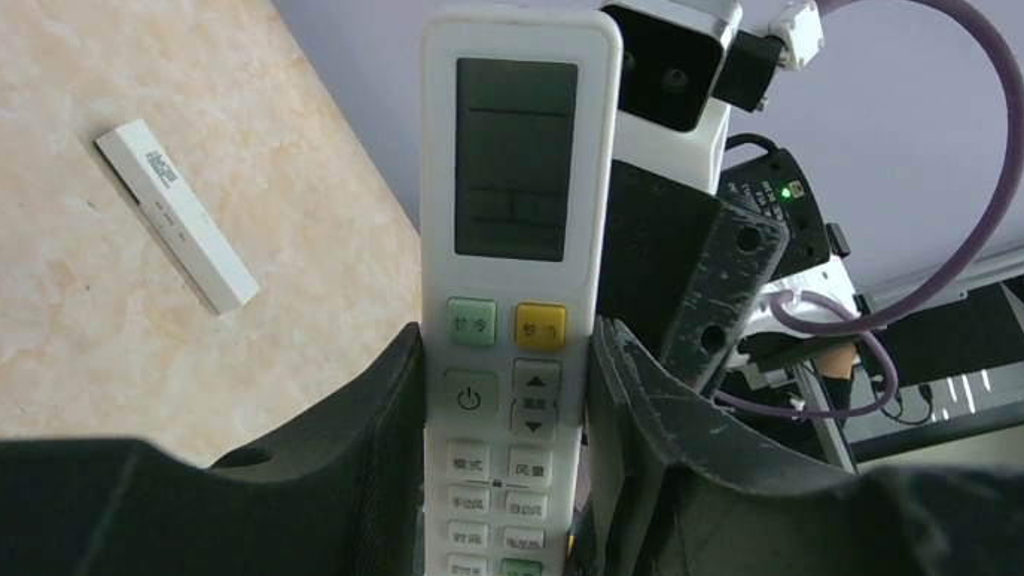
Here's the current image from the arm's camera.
- In standard pixel coordinates, does the thin white strip near x=179, y=213 have a larger x-coordinate than the remote near x=517, y=162?
(1) yes
(2) no
- (2)
- Cropping steadily from the right border, which object starts losing pixels first: the remote near x=517, y=162 or the thin white strip near x=179, y=213?
(1) the thin white strip
(2) the remote
- (2)
